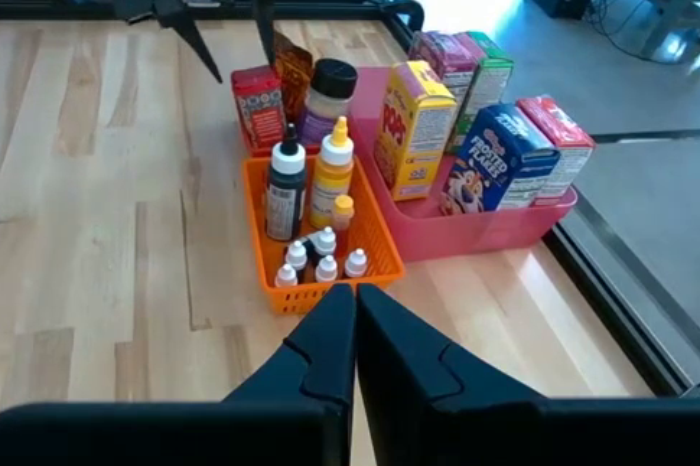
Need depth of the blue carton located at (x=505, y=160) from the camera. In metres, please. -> approximately 0.394 metres
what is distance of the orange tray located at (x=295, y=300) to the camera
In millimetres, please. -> approximately 372 millimetres
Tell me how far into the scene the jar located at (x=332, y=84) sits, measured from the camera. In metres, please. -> approximately 0.436 metres
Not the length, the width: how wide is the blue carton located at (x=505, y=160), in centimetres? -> approximately 8.0 centimetres
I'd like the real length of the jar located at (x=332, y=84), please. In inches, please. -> approximately 3.2 inches
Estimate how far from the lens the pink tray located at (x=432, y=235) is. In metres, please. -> approximately 0.422 metres
